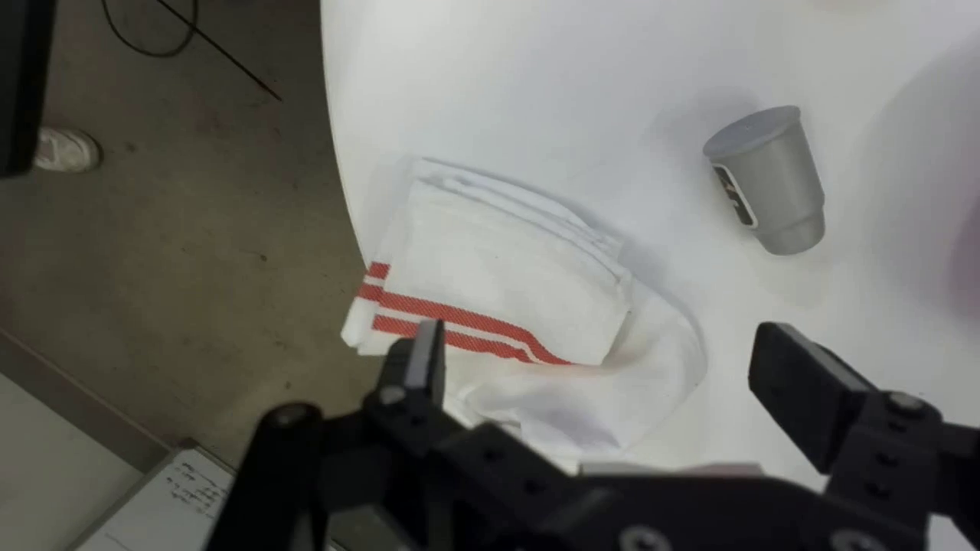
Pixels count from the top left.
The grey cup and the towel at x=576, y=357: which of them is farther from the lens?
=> The more distant is the towel.
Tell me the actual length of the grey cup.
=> Estimated 7.4 cm.
